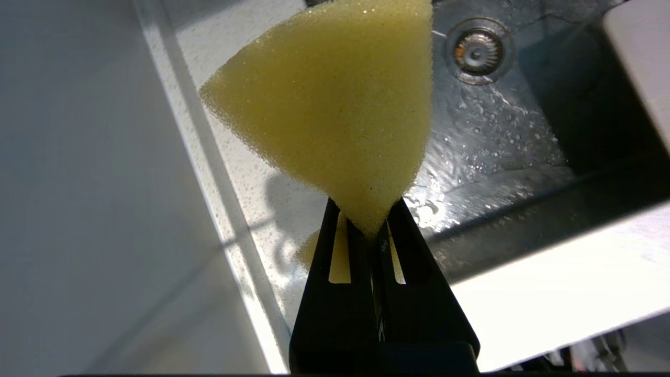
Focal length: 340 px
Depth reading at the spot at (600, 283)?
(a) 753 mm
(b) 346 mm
(b) 346 mm
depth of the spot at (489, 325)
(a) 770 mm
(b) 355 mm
(b) 355 mm
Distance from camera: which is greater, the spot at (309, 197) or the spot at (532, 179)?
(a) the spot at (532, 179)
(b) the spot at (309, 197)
(a) the spot at (532, 179)
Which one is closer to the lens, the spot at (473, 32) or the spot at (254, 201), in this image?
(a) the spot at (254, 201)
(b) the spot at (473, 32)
(a) the spot at (254, 201)
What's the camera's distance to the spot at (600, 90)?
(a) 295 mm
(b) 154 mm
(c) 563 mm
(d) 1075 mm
(c) 563 mm
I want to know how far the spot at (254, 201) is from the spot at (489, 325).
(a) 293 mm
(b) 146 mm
(a) 293 mm
